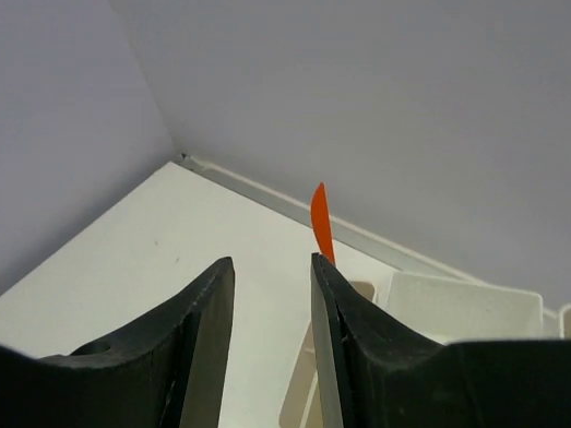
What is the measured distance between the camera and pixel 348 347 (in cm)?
7.4

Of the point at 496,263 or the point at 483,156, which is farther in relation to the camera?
the point at 496,263

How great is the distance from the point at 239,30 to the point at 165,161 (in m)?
0.360

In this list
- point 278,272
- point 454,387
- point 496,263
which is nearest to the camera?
point 454,387

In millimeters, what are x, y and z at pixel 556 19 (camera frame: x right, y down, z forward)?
(162, -117, 254)

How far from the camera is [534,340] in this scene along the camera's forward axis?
0.112ft

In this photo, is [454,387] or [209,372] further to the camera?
[209,372]

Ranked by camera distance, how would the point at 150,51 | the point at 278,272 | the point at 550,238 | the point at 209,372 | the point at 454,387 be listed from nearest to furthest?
1. the point at 454,387
2. the point at 209,372
3. the point at 550,238
4. the point at 278,272
5. the point at 150,51

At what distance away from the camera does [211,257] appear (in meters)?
0.561

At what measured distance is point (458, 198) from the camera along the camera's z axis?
15.93 inches

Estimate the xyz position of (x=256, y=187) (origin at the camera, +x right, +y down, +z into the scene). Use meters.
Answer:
(-0.044, -0.040, 0.644)

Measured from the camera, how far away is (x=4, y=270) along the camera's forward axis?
614 mm

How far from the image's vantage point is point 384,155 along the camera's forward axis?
43.2 centimetres

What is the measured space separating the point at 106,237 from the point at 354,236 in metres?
0.357

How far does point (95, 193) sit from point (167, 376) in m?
0.672

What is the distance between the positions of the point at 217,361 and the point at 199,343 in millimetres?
27

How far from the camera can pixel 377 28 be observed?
34.0 cm

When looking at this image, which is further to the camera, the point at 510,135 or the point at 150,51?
the point at 150,51

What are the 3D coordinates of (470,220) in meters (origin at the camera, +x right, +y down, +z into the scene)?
(0.178, 0.006, 0.414)

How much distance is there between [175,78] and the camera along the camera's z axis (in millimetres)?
599

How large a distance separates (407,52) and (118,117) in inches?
18.71

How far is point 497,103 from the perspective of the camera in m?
0.315

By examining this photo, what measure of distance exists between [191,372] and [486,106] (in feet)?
1.031
